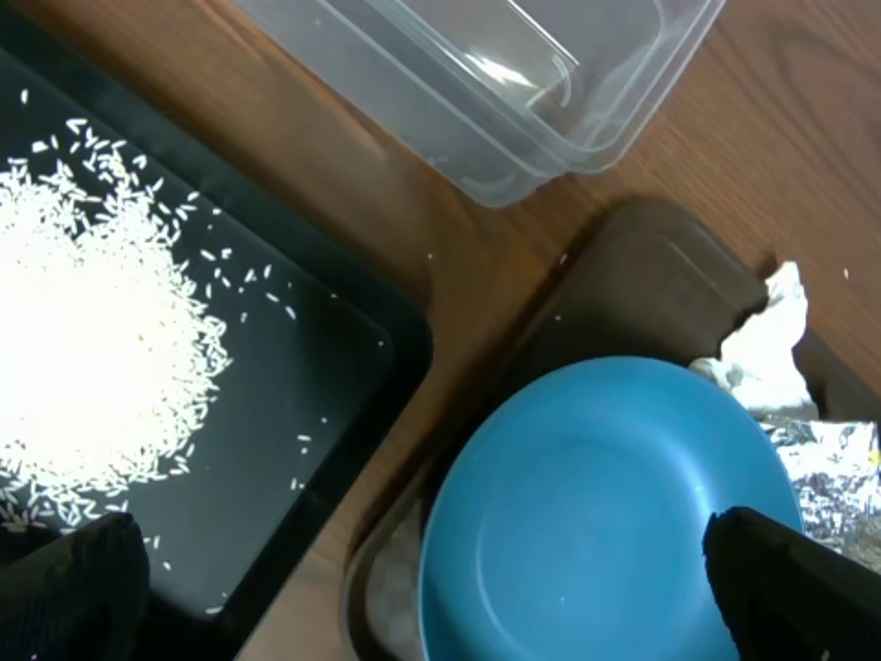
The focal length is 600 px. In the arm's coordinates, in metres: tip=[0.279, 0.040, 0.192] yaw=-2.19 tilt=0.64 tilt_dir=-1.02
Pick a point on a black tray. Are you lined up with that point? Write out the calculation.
Black tray: at (334, 368)
Spot straight below the gripper: (302, 452)
Offset right in the picture ~ 0.014 m
Offset up in the picture ~ 0.041 m
Picture right, in the arm's axes = (cos(yaw), sin(yaw)) = (cos(-2.19), sin(-2.19)) = (-0.580, -0.814)
Picture up, in the arm's axes = (-sin(yaw), cos(yaw)) = (0.814, -0.580)
Move = offset right * picture right + offset up * picture up = 0.014 * (-0.580, -0.814) + 0.041 * (0.814, -0.580) = (0.025, -0.035) m
Target = tip + move = (0.279, 0.040) + (0.025, -0.035) = (0.304, 0.005) m
Distance to move = sqrt(0.025**2 + (-0.035)**2) = 0.043 m
Lined up (within 0.02 m)? 0.043 >= 0.02, so no
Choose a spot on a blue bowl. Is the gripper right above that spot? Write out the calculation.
Blue bowl: at (621, 450)
Spot straight below the gripper: (302, 452)
Offset right in the picture ~ 0.169 m
Offset up in the picture ~ 0.000 m
Picture right, in the arm's axes = (cos(yaw), sin(yaw)) = (cos(-2.19), sin(-2.19)) = (-0.580, -0.814)
Picture up, in the arm's axes = (-sin(yaw), cos(yaw)) = (0.814, -0.580)
Move = offset right * picture right + offset up * picture up = 0.169 * (-0.580, -0.814) + 0.000 * (0.814, -0.580) = (-0.098, -0.138) m
Target = tip + move = (0.279, 0.040) + (-0.098, -0.138) = (0.181, -0.098) m
Distance to move = sqrt((-0.098)**2 + (-0.138)**2) = 0.169 m
Lined up (within 0.02 m)? 0.169 >= 0.02, so no
